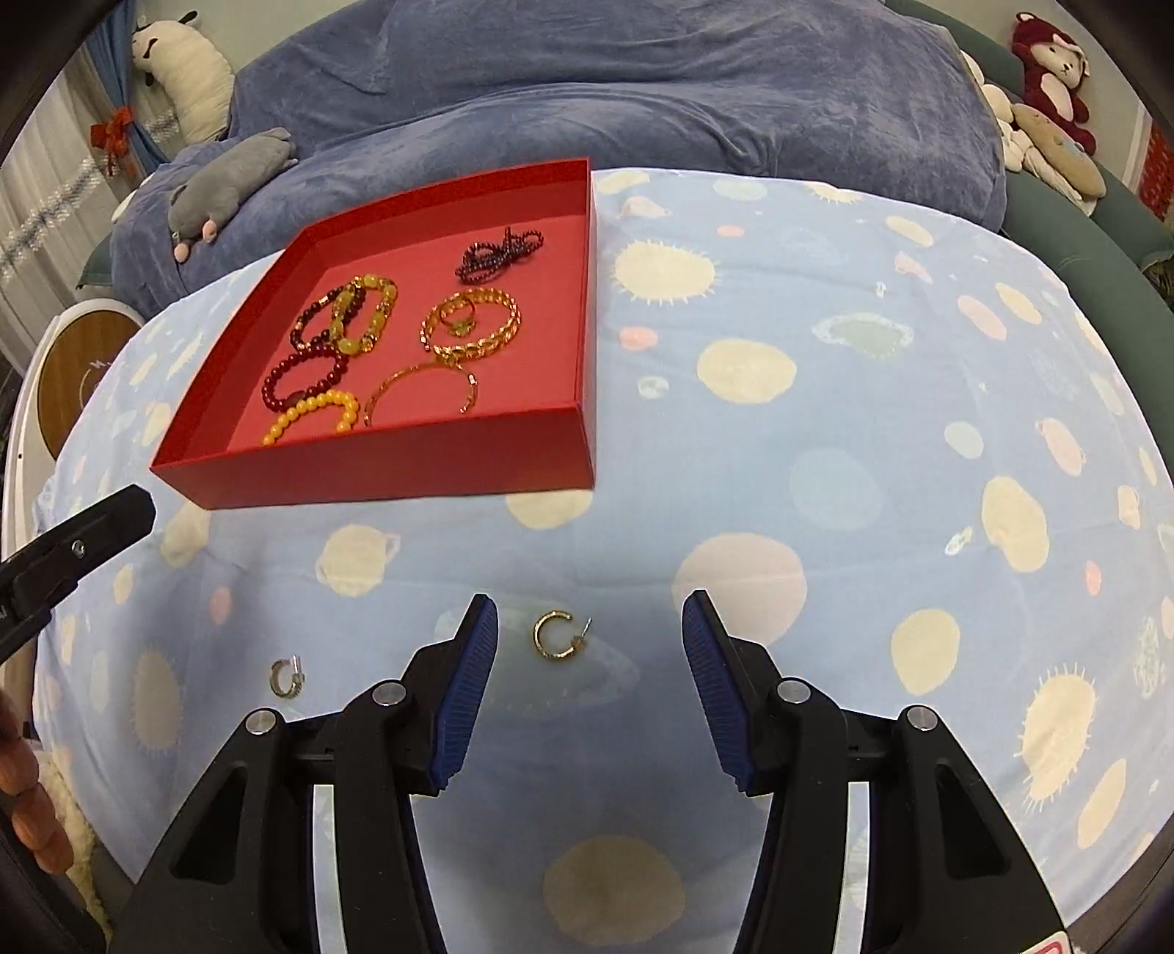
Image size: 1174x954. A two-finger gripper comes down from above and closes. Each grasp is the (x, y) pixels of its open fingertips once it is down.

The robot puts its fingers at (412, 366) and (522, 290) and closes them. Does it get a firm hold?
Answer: Yes

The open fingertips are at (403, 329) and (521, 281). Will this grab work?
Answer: No

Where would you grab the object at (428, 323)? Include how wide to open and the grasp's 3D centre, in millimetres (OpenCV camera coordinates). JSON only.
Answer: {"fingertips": [[407, 353], [533, 301]], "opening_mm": 76, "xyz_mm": [-66, -93, 234]}

